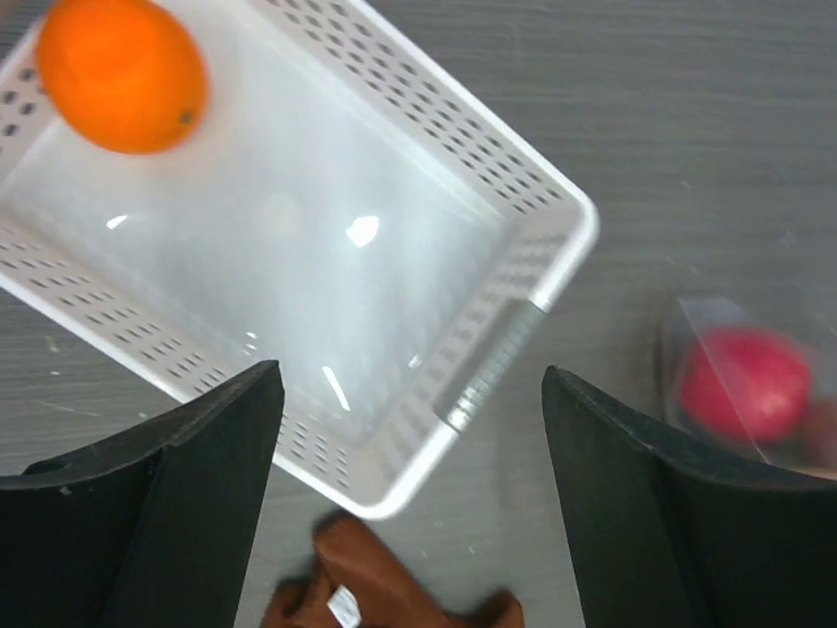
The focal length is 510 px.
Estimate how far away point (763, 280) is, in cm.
40.1
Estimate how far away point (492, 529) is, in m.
0.369
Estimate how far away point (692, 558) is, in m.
0.069
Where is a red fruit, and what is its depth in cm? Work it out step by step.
Pixel: (746, 389)
Opposite edges: (735, 440), (757, 328)
Apparent span = √((757 − 735)² + (440 − 328)²) = 114 px
Actual span ≈ 7.6 cm
Distance from the camera = focal length × actual span / apparent span = 510 × 7.6 / 114 = 34.0 cm
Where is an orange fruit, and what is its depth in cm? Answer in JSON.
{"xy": [120, 66], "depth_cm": 24.1}
